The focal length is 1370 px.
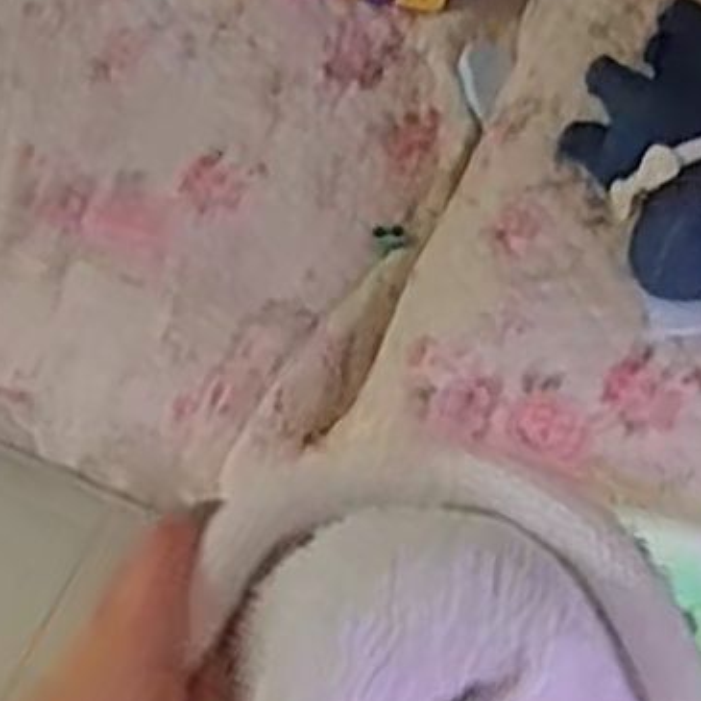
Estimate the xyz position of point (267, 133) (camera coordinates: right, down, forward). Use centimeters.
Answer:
(-7.0, -18.5, 115.6)

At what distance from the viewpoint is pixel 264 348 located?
105.6cm

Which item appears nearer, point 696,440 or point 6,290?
point 696,440

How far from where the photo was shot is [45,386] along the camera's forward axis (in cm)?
108.3

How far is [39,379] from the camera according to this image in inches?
42.67

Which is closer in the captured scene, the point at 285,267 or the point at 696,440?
the point at 696,440

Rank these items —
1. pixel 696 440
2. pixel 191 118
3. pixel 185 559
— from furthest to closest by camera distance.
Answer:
pixel 191 118 > pixel 696 440 > pixel 185 559

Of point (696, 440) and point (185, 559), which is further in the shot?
point (696, 440)

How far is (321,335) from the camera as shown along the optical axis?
106.0 cm

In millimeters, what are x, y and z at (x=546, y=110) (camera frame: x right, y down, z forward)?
(156, -190, 1068)

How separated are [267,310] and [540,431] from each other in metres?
0.248

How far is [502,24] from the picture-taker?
123.3cm

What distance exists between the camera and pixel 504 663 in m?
0.373

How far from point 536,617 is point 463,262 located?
2.130 feet

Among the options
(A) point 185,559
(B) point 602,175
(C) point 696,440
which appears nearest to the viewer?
(A) point 185,559

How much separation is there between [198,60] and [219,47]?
0.080ft

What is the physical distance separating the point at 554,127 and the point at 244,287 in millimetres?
273

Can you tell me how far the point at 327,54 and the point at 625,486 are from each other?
0.493 meters

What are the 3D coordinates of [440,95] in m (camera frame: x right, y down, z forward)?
(0.079, -0.224, 1.185)

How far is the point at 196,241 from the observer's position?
1.095 meters

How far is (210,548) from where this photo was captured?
17.42 inches

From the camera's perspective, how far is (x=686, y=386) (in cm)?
94.3

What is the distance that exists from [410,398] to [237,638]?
541 mm
